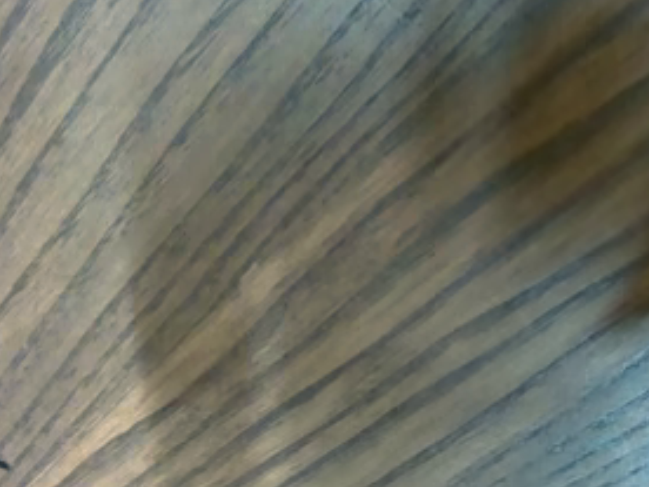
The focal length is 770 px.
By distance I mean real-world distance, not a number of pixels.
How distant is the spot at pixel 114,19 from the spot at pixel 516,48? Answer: 0.066 meters
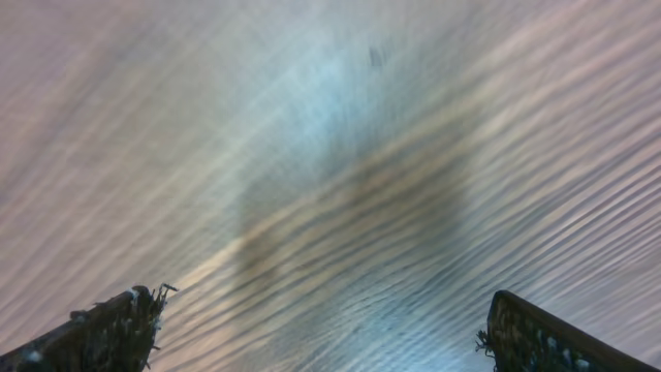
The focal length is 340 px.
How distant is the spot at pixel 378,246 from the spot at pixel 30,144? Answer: 0.196 meters
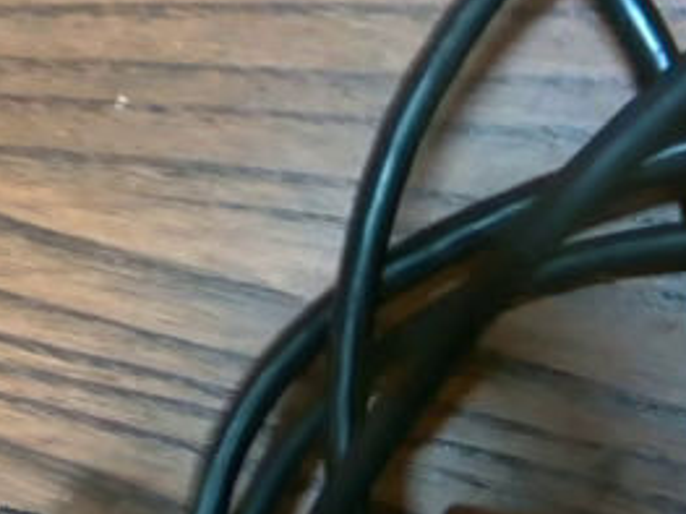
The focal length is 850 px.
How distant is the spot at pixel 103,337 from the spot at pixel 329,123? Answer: 0.043 meters
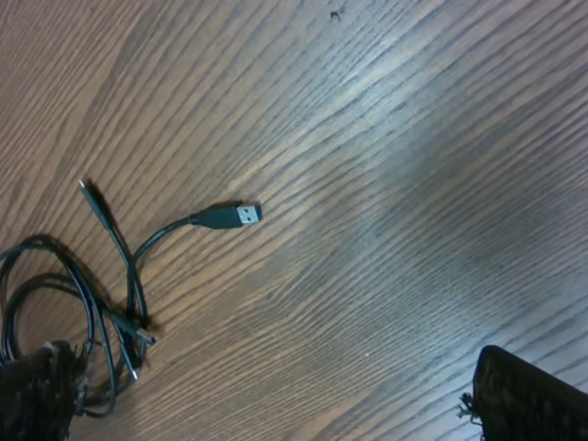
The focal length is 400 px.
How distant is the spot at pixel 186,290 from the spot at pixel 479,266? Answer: 0.195 meters
